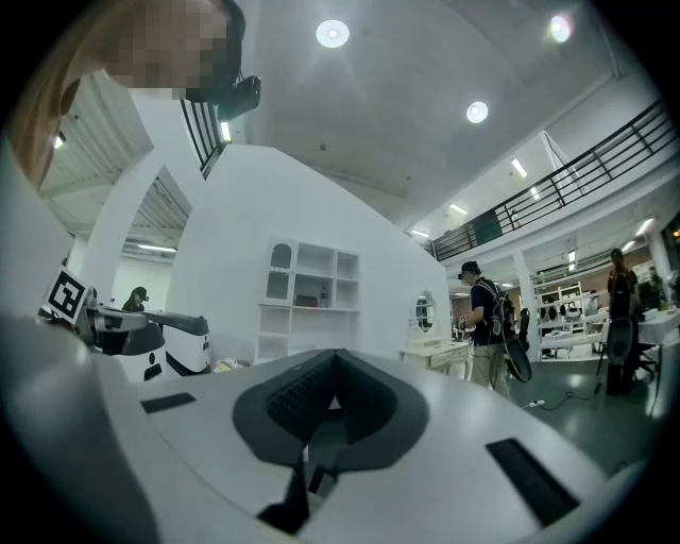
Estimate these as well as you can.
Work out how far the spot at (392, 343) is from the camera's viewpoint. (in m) 1.93
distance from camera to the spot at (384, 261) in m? 2.22
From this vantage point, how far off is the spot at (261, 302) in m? 1.31
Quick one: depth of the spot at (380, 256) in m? 2.23
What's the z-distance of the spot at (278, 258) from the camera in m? 1.50
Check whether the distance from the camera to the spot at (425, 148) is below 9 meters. Yes
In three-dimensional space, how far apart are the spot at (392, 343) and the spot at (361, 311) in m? 0.74
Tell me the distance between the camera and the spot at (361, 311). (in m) 1.67
